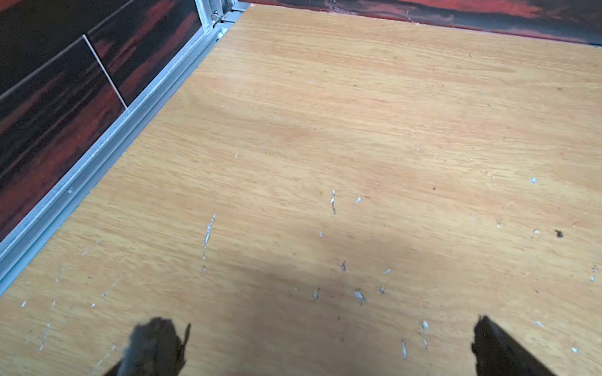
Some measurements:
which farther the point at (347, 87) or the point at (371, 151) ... The point at (347, 87).
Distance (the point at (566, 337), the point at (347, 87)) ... 0.234 meters.
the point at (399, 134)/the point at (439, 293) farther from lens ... The point at (399, 134).
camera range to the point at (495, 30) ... 0.335 meters.
